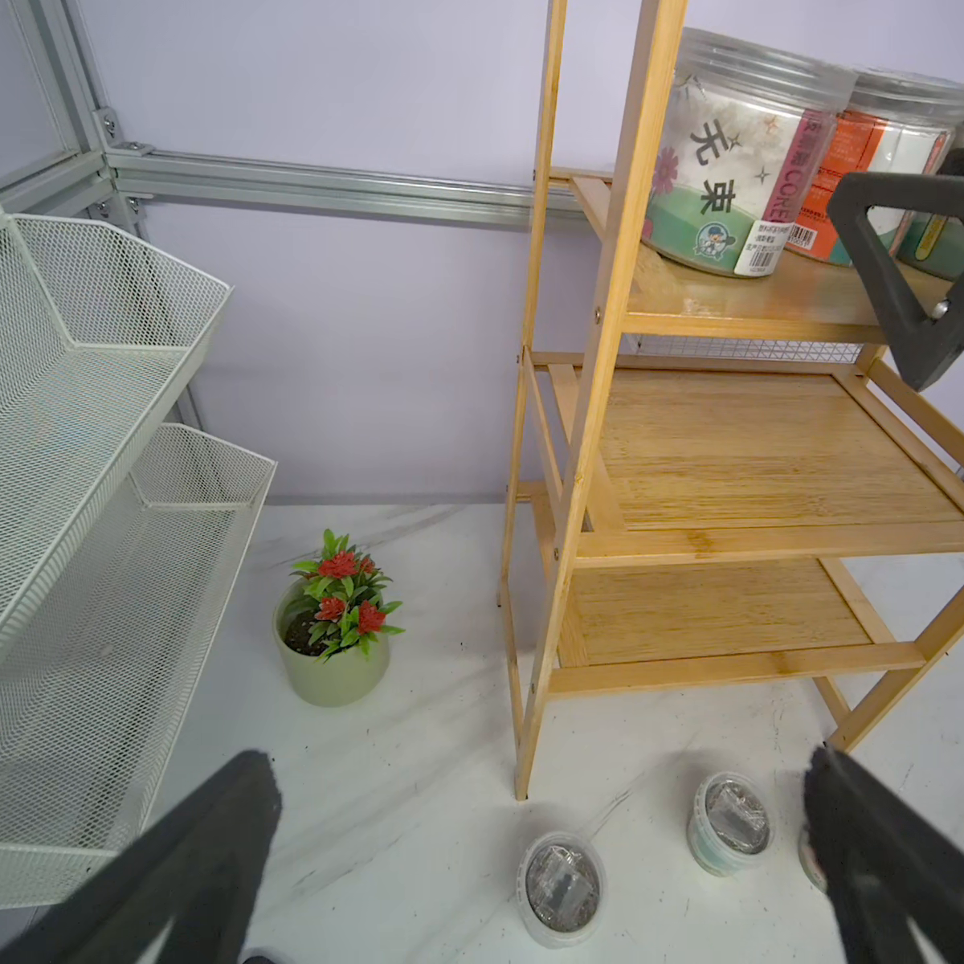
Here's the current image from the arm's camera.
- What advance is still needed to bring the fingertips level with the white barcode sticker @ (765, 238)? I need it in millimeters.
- ~185 millimeters
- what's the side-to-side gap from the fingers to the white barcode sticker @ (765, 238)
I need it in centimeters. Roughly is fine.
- Right by 9 centimeters
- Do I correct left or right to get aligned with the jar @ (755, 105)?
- Right
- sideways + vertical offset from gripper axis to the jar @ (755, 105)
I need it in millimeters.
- Right by 76 millimeters, up by 111 millimeters
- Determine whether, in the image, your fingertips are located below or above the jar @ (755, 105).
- Below
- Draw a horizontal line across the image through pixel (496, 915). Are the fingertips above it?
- Yes
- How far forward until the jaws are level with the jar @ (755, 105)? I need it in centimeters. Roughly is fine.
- ~17 centimeters
